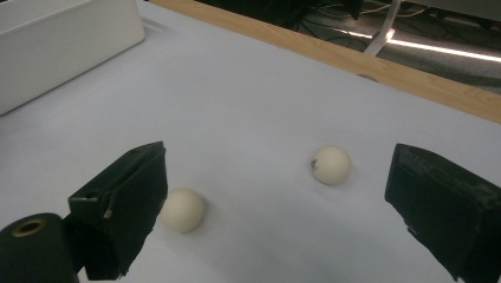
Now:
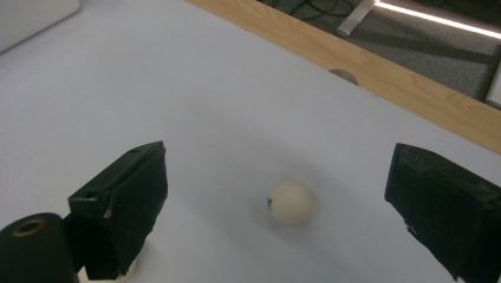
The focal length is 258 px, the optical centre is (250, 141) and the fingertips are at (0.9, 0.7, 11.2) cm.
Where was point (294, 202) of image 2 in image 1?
[335, 166]
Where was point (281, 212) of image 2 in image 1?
[325, 170]
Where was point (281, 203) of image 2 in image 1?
[324, 165]
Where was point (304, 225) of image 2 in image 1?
[341, 187]
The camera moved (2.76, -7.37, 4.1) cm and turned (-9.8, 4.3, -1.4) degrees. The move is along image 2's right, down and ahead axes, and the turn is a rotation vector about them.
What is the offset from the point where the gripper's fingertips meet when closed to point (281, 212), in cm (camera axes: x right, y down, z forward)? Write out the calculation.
In image 1: (325, 170)
Lens distortion: small
With the camera's turn undone = (325, 170) rotated by (9.8, -4.3, 1.4) degrees = (304, 127)
Parallax in y = 127 - 212 = -85 px
Pixels from centre = 127 - 141 = -14 px
Depth = (focal length × move down - pixels from centre × move ahead) / parallax = (258 × (-7.37) - (-14) × 4.1) / (-85) = (-1901.46 - (-57.4)) / (-85) = -1844.06 / (-85) = 21.7 cm
Right of the camera = (x - centre x) × depth / focal length = (281 - 250) × 21.7 / 258 = 2.6 cm
Down from the camera = (y - centre y) × depth / focal length = (212 - 141) × 21.7 / 258 = 6.0 cm
Offset = (right, down, depth) - fingertips = (2.6, 6.0, 21.7) - (0.9, 0.7, 11.2) = (1.7, 5.3, 10.5) cm
Between the fingers? no
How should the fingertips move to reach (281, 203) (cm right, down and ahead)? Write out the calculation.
In image 1: (324, 165)
Lens distortion: small
With the camera's turn undone = (324, 165) rotated by (9.8, -4.3, 1.4) degrees = (303, 122)
Parallax in y = 122 - 203 = -81 px
Pixels from centre = 122 - 141 = -19 px
Depth = (focal length × move down - pixels from centre × move ahead) / parallax = (258 × (-7.37) - (-19) × 4.1) / (-81) = (-1901.46 - (-77.9)) / (-81) = -1823.56 / (-81) = 22.5 cm
Right of the camera = (x - centre x) × depth / focal length = (281 - 250) × 22.5 / 258 = 2.7 cm
Down from the camera = (y - centre y) × depth / focal length = (203 - 141) × 22.5 / 258 = 5.4 cm
Offset = (right, down, depth) - fingertips = (2.7, 5.4, 22.5) - (0.9, 0.7, 11.2) = (1.8, 4.7, 11.3) cm
Between the fingers? no
